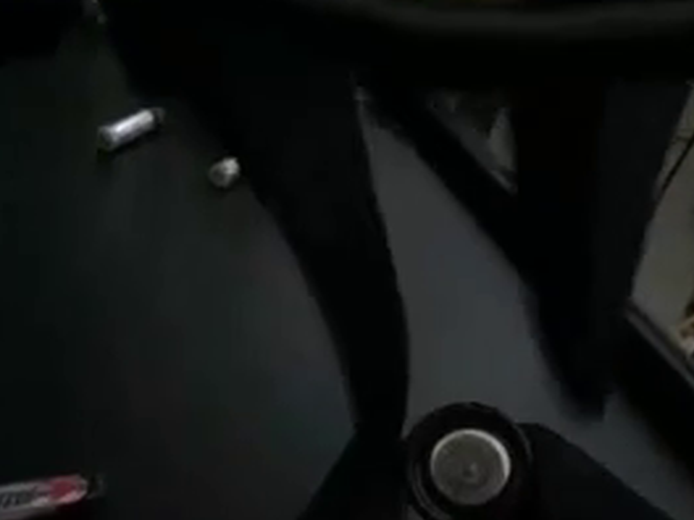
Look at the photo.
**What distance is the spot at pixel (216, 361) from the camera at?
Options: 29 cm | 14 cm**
29 cm

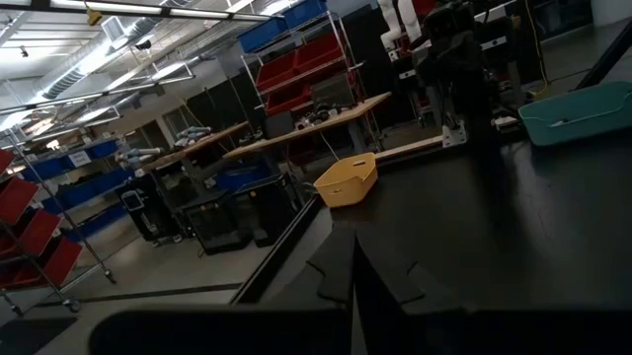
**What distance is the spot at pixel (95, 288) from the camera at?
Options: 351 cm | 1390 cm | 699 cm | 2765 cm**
351 cm

